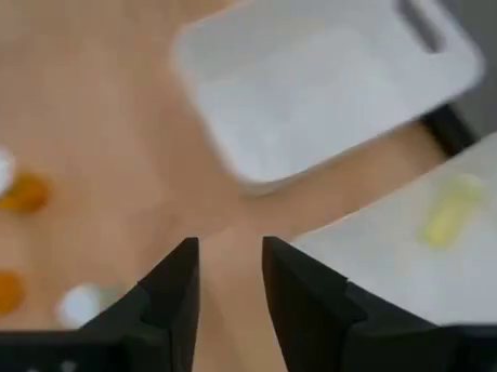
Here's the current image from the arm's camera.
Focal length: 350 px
The yellow bottle at (447, 217) — how long is it, in centimeters? Format: JSON
=> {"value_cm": 6.5}
From this vantage point, how far off is the yellow bottle at (447, 217), in centimeters? Format: JSON
=> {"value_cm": 29.1}
